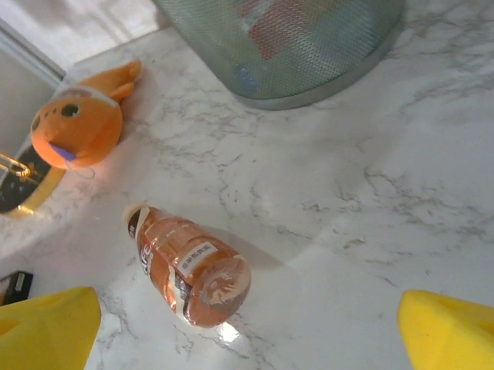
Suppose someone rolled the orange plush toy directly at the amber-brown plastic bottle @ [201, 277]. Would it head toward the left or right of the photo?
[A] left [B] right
[B] right
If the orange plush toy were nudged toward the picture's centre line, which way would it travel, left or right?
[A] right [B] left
[A] right
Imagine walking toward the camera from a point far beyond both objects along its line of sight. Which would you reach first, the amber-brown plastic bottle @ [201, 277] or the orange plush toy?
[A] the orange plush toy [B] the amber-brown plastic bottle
[A] the orange plush toy
